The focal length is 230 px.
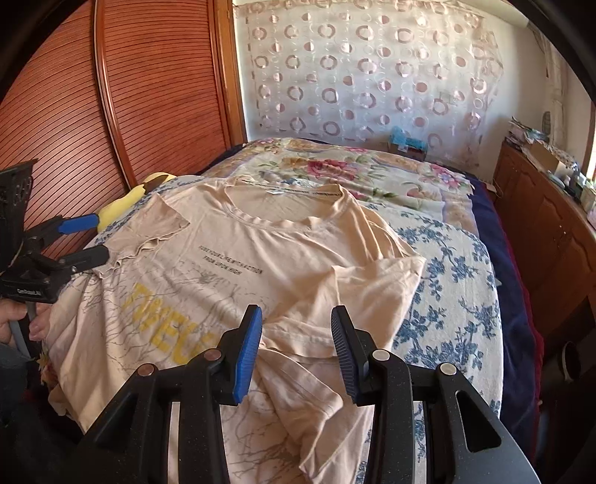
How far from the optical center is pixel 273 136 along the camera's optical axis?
2.10 metres

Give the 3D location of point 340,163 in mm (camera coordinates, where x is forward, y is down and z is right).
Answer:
(1120, -471, 236)

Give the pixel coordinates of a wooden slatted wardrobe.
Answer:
[112, 93]

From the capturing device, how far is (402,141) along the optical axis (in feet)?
5.06

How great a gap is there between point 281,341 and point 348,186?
857mm

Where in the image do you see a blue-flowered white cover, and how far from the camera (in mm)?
(447, 290), 222 mm

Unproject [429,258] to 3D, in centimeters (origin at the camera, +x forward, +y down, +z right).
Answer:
(26.0, 0.3, 16.9)

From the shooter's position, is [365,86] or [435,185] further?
[365,86]

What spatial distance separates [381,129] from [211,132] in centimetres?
134.3

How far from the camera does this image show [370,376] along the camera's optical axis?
0.07 metres

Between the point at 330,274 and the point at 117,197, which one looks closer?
the point at 330,274

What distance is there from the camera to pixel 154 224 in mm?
362

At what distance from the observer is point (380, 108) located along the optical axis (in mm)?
1539

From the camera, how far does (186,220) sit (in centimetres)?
35.9

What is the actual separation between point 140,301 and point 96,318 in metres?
0.08

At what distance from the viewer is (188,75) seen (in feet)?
2.64

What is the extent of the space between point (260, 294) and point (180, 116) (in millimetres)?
1080

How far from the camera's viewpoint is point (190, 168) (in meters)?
1.07

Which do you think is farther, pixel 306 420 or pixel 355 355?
pixel 306 420
